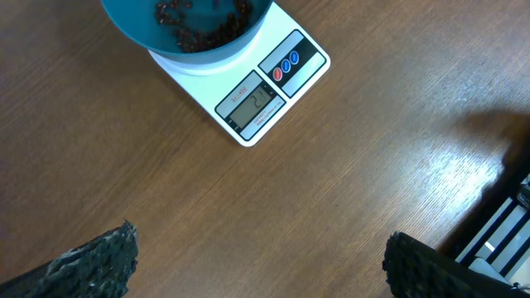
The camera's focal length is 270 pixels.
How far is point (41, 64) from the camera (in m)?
0.336
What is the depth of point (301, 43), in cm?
32.5
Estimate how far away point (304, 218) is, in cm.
32.3
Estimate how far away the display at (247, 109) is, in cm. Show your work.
Physical size ≈ 5.1 cm
Endpoints: (235, 122), (265, 92)
Size in the image = √((265 - 235)² + (122 - 92)²) = 42 px
Distance from the camera = focal length × physical size / size in the image = 270 × 5.1 / 42 = 32.8 cm
